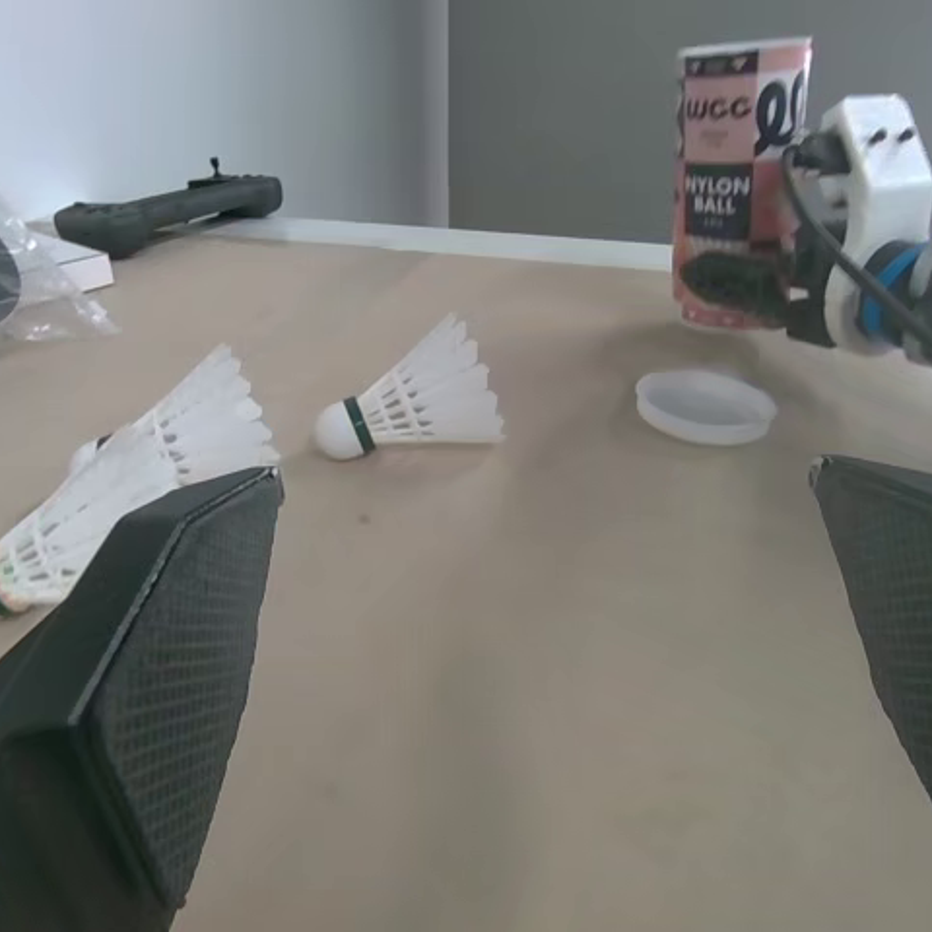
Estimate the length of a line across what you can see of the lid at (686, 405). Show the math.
Real size ≈ 6.6 cm
Opposite edges: (638, 401), (775, 414)
Size in the image = sqrt((775 - 638)^2 + (414 - 401)^2) = 138 px
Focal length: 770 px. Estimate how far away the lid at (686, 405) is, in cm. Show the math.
Depth = focal length * real size / size in the image = 770 * 6.6 / 138 = 36.8 cm
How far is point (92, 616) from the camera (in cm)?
6.2
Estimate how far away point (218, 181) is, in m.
0.744
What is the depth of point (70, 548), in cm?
23.5
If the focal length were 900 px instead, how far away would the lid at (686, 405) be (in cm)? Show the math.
Depth = focal length * real size / size in the image = 900 * 6.6 / 138 = 43.0 cm
